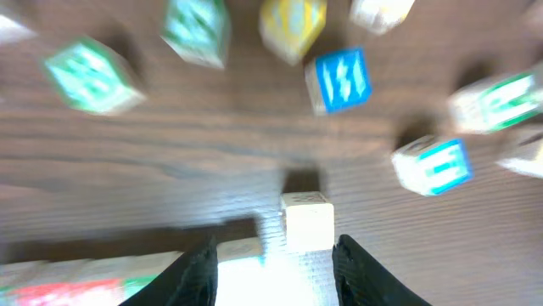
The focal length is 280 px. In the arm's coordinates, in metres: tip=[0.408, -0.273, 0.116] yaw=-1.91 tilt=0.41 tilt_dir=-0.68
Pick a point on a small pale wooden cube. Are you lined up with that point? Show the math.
Small pale wooden cube: pixel (308, 209)
Spot straight below the gripper: (250, 188)
Gap right in the image ≈ 0.036 m
Gap up in the image ≈ -0.008 m
Image right, in the arm's axes = (cos(yaw), sin(yaw)) = (cos(-1.91), sin(-1.91)) = (-0.333, -0.943)
Image up, in the arm's axes = (-sin(yaw), cos(yaw)) = (0.943, -0.333)
Move = gap right × image right + gap up × image up = 0.036 × (-0.333, -0.943) + (-0.008) × (0.943, -0.333) = (-0.020, -0.031) m
New position = tip + move = (0.408, -0.273) + (-0.020, -0.031) = (0.388, -0.304) m
Distance to move = √((-0.020)² + (-0.031)²) = 0.037 m
Lined up (within 0.02 m)? 0.037 ≥ 0.02, so no
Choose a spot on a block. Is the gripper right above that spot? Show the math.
Block: pixel (430, 161)
Spot straight below the gripper: (250, 188)
Gap right in the image ≈ 0.118 m
Gap up in the image ≈ 0.023 m
Image right, in the arm's axes = (cos(yaw), sin(yaw)) = (cos(-1.91), sin(-1.91)) = (-0.333, -0.943)
Image up, in the arm's axes = (-sin(yaw), cos(yaw)) = (0.943, -0.333)
Move = gap right × image right + gap up × image up = 0.118 × (-0.333, -0.943) + 0.023 × (0.943, -0.333) = (-0.018, -0.119) m
New position = tip + move = (0.408, -0.273) + (-0.018, -0.119) = (0.390, -0.392) m
Distance to move = √((-0.018)² + (-0.119)²) = 0.120 m
Lined up (within 0.02 m)? 0.120 ≥ 0.02, so no
